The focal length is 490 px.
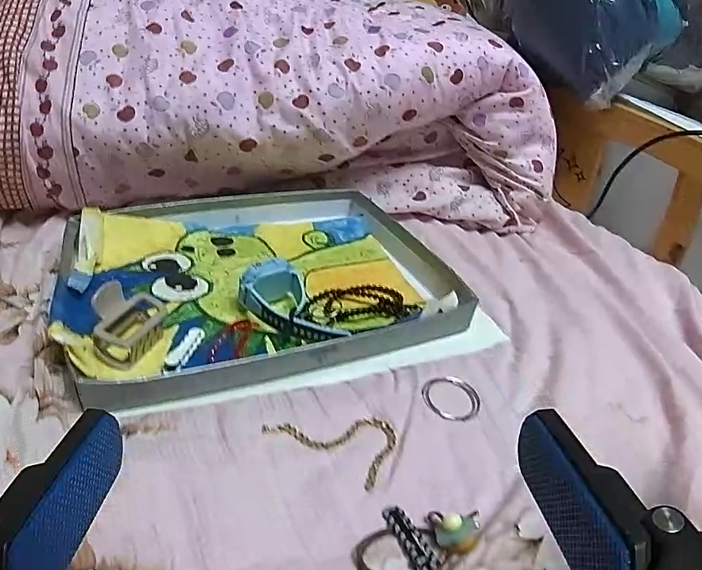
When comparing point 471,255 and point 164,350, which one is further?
point 471,255

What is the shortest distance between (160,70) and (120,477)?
41.6 centimetres

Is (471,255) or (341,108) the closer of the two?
(341,108)

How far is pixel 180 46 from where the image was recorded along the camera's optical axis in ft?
1.590

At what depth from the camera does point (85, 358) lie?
0.324 m

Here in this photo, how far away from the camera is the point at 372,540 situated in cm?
26.2

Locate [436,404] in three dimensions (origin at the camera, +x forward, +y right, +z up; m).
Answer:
(0.373, 0.068, -0.093)

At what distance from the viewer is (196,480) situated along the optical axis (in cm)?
27.4

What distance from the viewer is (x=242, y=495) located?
0.274 metres

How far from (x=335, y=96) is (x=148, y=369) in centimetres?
35.0

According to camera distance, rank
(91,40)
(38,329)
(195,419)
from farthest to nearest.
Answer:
1. (91,40)
2. (38,329)
3. (195,419)

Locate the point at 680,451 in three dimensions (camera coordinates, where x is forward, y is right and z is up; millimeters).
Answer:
(326, 279, -139)

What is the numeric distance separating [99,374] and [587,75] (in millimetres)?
697

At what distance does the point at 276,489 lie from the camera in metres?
0.283

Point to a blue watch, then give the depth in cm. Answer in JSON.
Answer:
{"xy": [269, 290], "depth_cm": 42.6}

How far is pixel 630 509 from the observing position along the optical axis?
0.070 meters

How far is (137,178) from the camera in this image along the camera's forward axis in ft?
1.677

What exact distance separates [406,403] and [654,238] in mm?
499
